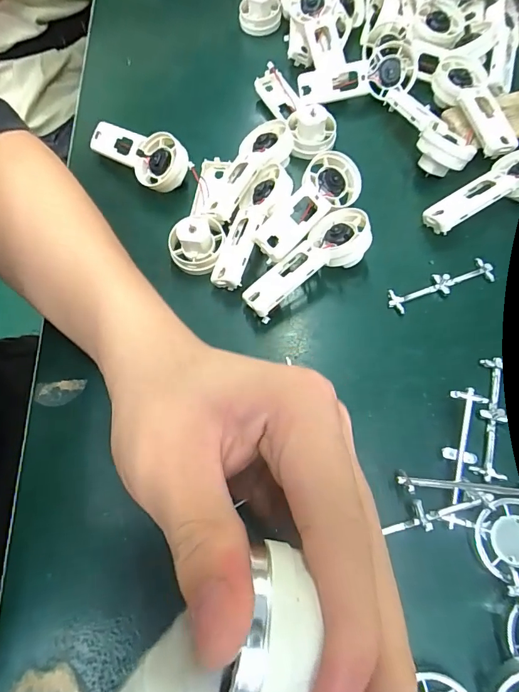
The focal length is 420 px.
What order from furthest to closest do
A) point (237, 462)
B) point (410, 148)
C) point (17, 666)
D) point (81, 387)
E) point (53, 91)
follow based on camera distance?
point (53, 91) > point (410, 148) > point (81, 387) > point (17, 666) > point (237, 462)

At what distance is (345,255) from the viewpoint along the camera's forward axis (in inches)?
10.27

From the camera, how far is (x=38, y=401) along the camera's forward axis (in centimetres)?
25.8

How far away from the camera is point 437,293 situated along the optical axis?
0.272 meters

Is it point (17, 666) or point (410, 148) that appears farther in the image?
point (410, 148)

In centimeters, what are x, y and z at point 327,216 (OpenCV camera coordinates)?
(4.5, -8.5, 27.8)

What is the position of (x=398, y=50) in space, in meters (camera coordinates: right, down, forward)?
(0.108, -0.229, 0.328)

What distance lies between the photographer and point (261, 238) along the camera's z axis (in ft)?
0.868

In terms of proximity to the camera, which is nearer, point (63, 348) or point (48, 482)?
point (48, 482)

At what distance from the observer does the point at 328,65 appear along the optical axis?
0.338 metres

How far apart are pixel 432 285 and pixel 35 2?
61.4 centimetres

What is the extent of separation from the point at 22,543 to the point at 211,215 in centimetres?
22.3

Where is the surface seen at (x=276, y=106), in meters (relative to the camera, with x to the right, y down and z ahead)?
(0.015, -0.205, 0.361)

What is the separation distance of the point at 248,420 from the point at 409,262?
0.655 ft

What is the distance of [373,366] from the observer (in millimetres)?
258

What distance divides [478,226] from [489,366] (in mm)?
104

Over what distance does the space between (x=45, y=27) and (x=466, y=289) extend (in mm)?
638

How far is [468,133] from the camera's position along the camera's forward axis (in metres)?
0.311

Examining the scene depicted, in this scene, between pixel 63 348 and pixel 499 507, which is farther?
pixel 63 348

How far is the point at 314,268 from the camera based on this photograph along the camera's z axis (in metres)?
0.261

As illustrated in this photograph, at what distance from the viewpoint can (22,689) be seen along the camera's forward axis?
0.198m

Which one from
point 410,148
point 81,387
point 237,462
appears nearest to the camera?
point 237,462
